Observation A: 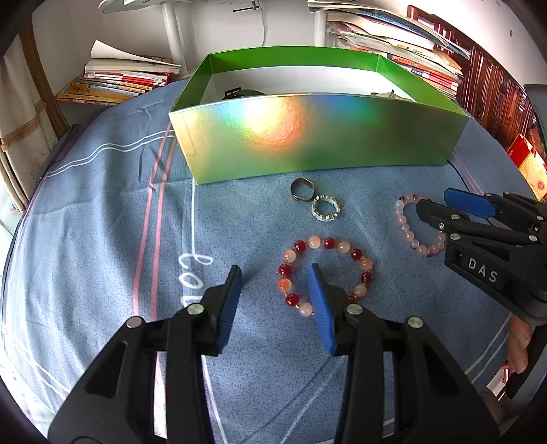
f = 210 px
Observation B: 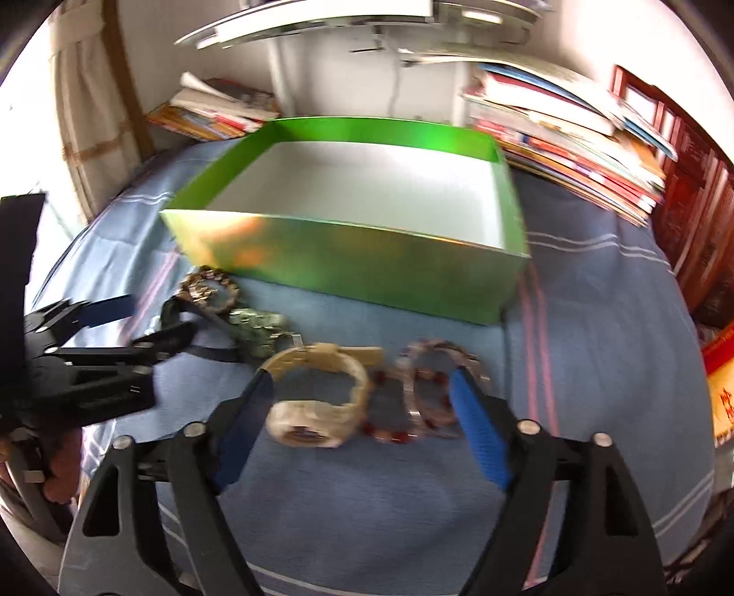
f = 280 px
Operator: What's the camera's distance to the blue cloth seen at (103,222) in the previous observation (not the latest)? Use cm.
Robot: 15.1 centimetres
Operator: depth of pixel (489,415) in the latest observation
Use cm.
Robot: 7.8 centimetres
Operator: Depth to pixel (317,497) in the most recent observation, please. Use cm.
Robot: 13.0 centimetres
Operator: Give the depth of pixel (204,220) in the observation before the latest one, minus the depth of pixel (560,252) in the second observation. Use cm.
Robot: -7.8 centimetres
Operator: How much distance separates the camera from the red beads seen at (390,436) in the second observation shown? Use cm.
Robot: 15.1 centimetres
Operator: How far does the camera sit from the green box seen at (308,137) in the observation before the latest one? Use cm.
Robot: 14.5 centimetres
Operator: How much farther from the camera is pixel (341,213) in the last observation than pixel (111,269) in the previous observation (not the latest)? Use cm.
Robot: 14.8 centimetres
